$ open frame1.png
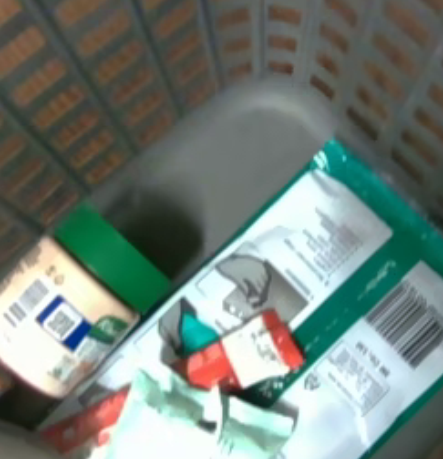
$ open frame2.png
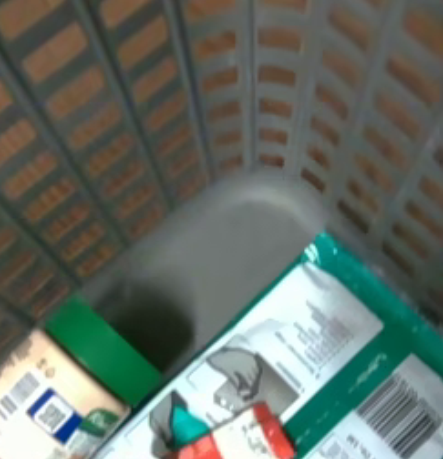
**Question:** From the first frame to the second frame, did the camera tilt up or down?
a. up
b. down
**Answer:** a.

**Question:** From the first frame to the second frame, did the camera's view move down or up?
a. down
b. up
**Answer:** b.

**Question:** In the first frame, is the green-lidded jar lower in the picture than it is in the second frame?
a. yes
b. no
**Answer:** b.

